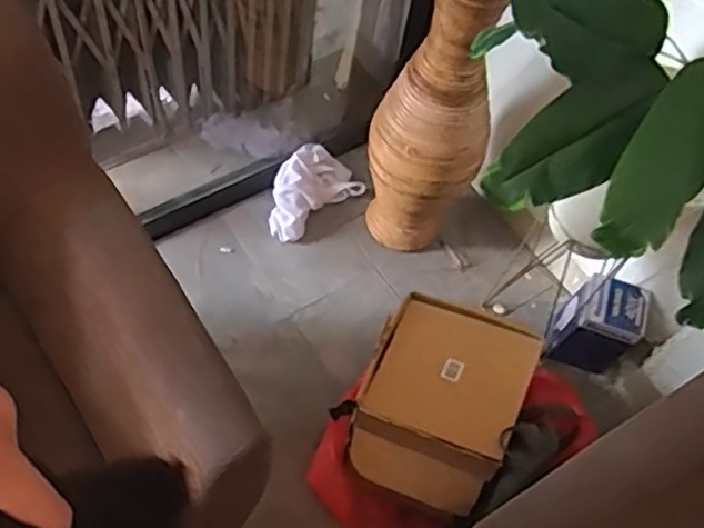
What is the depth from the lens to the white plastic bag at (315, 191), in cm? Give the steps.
Opposite edges: (269, 228), (350, 170)
True size across the view: about 25.2 cm
Size in pixels = sqrt((350 - 269)^2 + (228 - 170)^2) = 100 px
Focal length: about 730 px
Depth = focal length * true size / size in pixels = 730 * 25.2 / 100 = 184.0 cm
